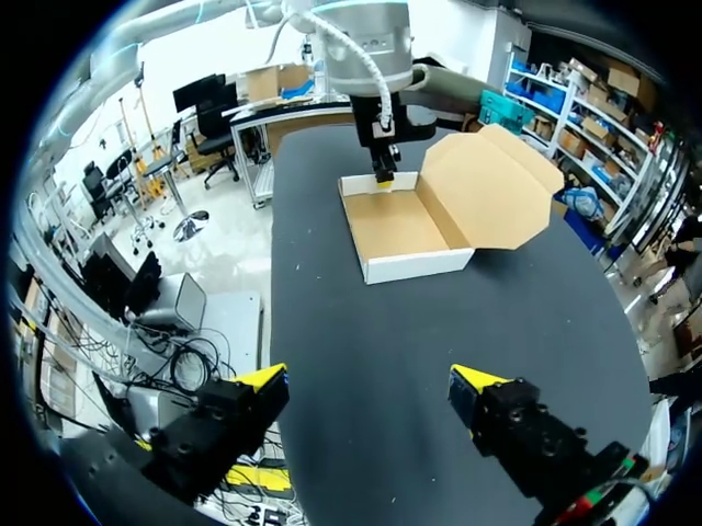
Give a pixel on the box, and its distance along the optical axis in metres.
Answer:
(399, 224), 0.352 metres

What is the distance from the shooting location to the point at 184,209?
137.9cm

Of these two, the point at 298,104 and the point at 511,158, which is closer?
the point at 511,158

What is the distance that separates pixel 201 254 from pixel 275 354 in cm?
153.7

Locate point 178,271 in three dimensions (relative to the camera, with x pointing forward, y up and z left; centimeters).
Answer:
(122.4, 6.4, 132.2)

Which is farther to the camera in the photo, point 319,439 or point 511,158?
point 511,158

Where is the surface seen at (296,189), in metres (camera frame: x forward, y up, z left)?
(0.409, 0.178, 0.135)

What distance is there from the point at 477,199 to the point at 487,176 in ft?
0.155

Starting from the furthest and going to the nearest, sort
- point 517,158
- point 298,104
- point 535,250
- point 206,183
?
point 206,183
point 298,104
point 535,250
point 517,158

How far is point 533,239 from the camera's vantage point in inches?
14.47

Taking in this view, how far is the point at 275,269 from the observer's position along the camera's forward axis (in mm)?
296

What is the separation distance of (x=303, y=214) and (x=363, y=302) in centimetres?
19.4

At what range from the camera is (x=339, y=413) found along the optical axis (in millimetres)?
196

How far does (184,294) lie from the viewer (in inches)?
31.20

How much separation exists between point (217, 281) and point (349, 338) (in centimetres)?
128.7

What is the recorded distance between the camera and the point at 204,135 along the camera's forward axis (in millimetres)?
1581

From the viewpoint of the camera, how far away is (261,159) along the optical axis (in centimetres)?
197.4

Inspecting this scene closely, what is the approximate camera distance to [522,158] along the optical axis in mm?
257
